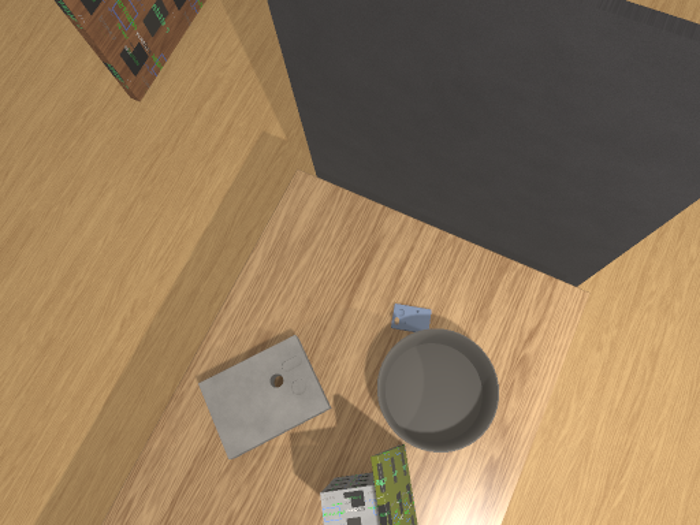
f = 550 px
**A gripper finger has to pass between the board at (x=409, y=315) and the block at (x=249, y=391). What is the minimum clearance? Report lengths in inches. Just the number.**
6.6

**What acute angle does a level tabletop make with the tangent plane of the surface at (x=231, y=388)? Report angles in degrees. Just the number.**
0

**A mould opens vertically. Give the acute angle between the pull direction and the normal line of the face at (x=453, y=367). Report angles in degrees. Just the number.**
0

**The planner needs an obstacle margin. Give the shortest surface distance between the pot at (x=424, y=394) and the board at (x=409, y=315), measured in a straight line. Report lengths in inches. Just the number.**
0.6

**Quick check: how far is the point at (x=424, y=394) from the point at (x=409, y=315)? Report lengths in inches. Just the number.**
5.9

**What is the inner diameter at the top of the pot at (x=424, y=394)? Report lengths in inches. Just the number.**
7.9

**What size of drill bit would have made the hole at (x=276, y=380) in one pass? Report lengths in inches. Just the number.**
1.0

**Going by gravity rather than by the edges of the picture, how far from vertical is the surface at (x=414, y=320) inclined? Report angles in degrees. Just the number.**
89

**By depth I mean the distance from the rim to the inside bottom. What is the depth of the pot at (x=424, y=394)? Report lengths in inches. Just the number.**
3.3

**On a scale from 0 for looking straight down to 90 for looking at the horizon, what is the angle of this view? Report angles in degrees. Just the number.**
17

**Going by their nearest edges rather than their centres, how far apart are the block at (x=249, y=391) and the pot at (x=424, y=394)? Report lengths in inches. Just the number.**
3.6

